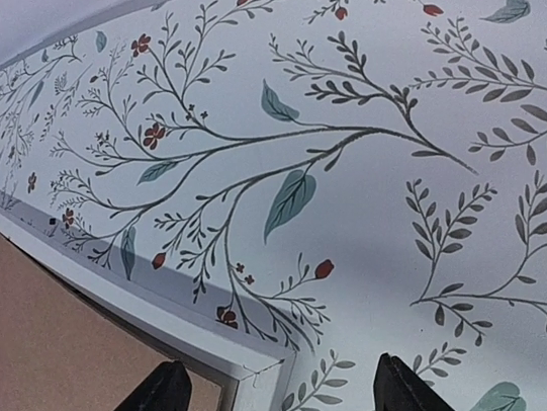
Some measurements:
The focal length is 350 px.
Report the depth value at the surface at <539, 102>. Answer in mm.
About 104 mm
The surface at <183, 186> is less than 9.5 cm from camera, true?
Nope
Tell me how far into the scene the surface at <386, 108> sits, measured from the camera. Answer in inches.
About 5.2 in
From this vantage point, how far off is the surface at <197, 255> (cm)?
About 15.6 cm
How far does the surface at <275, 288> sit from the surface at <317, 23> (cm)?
About 12.3 cm
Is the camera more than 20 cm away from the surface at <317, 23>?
Nope
